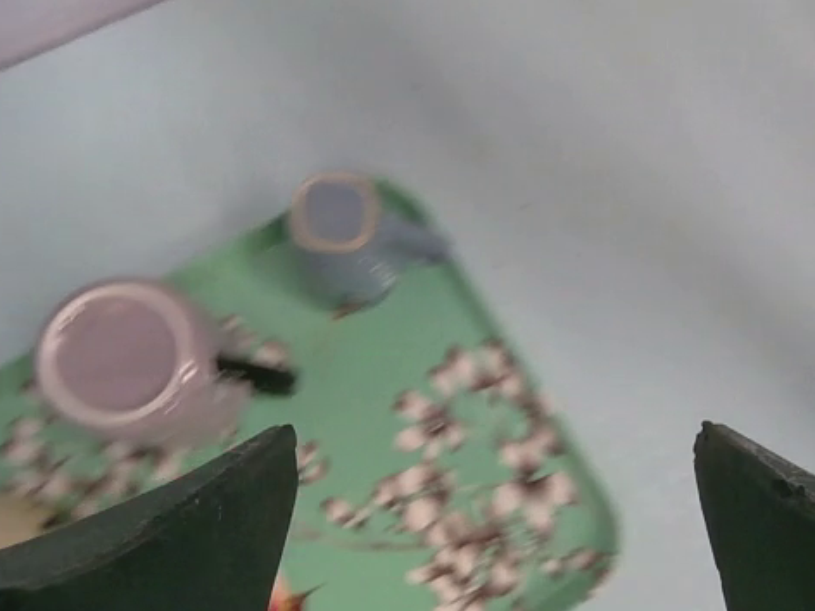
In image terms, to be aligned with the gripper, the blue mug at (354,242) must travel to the right.
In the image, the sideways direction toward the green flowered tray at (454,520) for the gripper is left.
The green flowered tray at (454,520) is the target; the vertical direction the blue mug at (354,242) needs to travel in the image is down.
